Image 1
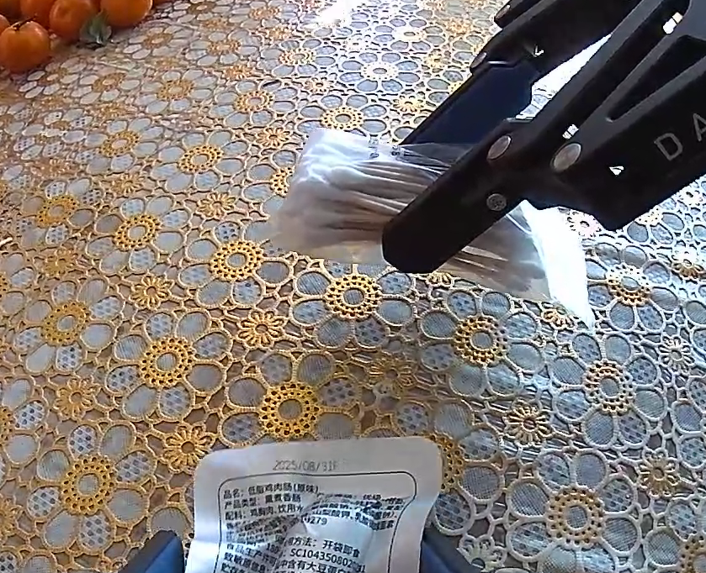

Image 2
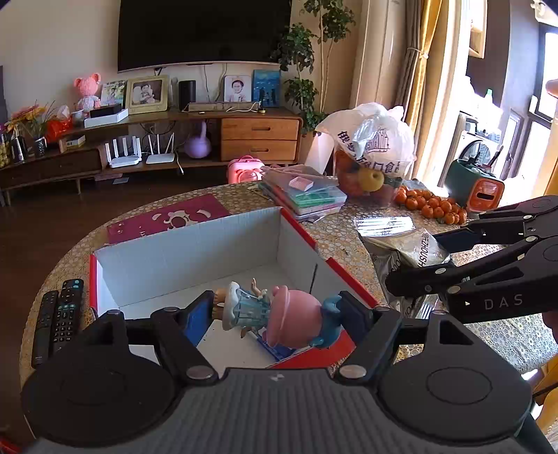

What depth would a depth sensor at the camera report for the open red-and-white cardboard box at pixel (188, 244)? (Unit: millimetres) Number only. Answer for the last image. 345
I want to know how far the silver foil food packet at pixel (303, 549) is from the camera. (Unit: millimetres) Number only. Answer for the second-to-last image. 145
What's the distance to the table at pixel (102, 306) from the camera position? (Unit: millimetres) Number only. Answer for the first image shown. 220
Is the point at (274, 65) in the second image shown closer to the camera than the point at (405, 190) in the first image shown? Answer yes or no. No
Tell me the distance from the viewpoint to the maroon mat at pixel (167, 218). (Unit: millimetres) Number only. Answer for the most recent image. 501
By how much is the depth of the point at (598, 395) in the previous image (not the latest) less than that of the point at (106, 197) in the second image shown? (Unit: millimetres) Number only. 1334
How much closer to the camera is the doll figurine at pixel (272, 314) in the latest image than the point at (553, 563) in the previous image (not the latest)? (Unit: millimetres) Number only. 28
